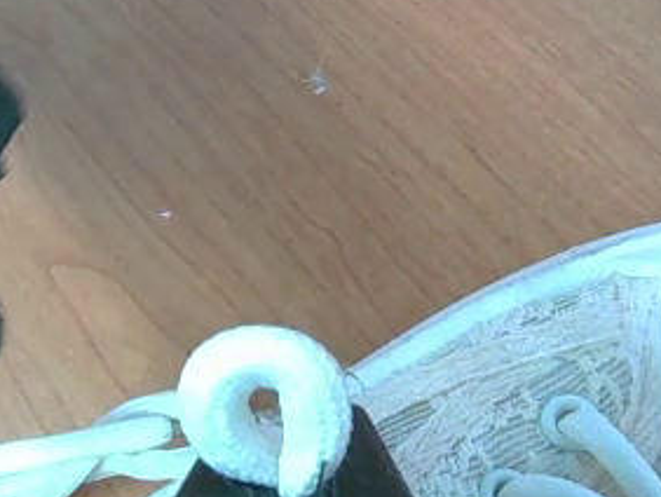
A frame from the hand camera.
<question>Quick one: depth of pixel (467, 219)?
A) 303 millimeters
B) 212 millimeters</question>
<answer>B</answer>
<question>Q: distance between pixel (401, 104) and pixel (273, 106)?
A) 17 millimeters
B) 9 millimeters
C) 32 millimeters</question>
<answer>C</answer>
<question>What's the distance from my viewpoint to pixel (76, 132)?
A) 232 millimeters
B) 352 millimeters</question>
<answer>A</answer>
